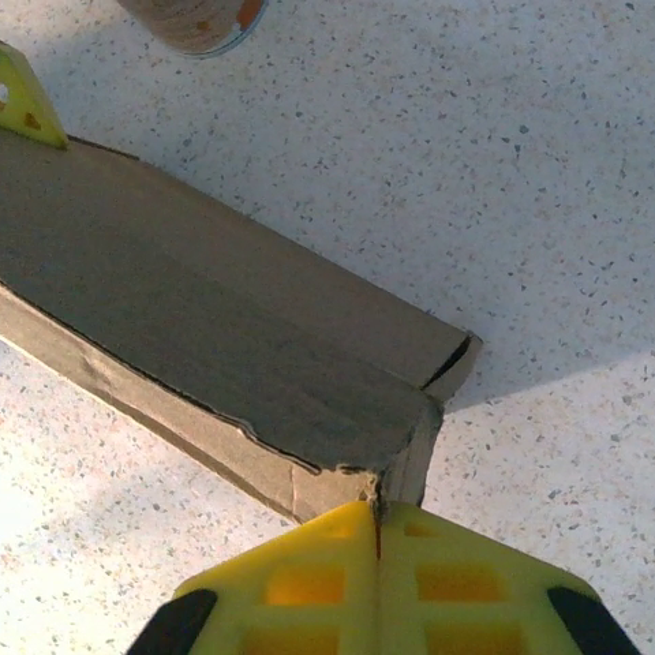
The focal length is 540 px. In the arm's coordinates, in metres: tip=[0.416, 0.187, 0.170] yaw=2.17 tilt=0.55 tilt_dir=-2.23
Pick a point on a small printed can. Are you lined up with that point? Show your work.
Small printed can: pixel (201, 27)
Where the gripper would land: (442, 428)
Error right in the picture ~ -0.110 m
Error up in the picture ~ 0.193 m
Picture right, in the arm's axes = (cos(yaw), sin(yaw)) = (cos(2.17), sin(2.17)) = (-0.564, 0.826)
Picture up, in the arm's axes = (-sin(yaw), cos(yaw)) = (-0.826, -0.564)
Move = error right * picture right + error up * picture up = -0.110 * (-0.564, 0.826) + 0.193 * (-0.826, -0.564) = (-0.097, -0.200) m
New position = tip + move = (0.416, 0.187) + (-0.097, -0.200) = (0.319, -0.013) m
Distance to move = sqrt((-0.097)**2 + (-0.200)**2) = 0.222 m
Lined up (within 0.02 m)? 0.222 >= 0.02, so no
